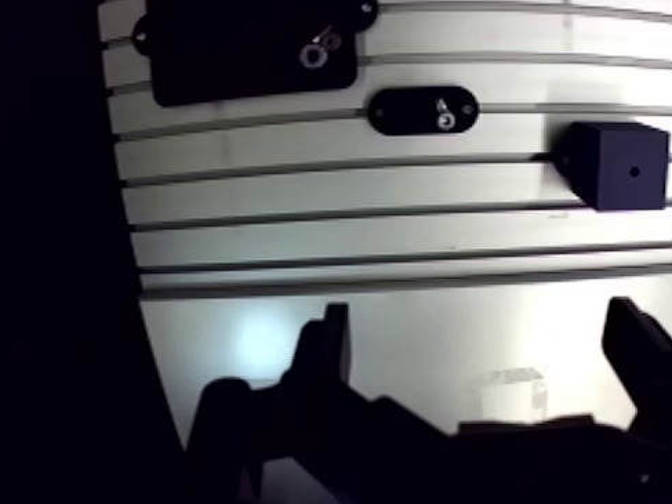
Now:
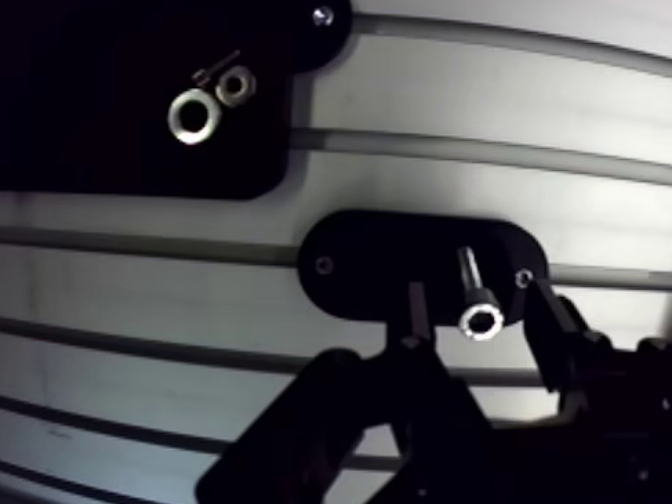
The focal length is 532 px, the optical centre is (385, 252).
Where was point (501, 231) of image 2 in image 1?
[455, 90]
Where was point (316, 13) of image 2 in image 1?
[363, 7]
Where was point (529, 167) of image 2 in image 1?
[465, 61]
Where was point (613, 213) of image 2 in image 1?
[508, 77]
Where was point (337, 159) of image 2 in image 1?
[378, 67]
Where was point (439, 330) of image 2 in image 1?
[434, 138]
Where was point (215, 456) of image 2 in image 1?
[332, 220]
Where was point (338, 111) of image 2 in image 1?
[377, 47]
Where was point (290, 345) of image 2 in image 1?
[366, 153]
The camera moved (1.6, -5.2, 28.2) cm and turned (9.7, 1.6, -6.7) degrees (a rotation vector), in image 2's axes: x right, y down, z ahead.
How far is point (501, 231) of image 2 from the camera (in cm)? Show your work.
Match in image 1: (455, 90)
Lens distortion: too large to triangulate
Estimated depth ~ 21.5 cm
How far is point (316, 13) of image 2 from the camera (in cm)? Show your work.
Match in image 1: (363, 7)
Lens distortion: too large to triangulate
Estimated depth ~ 19.1 cm
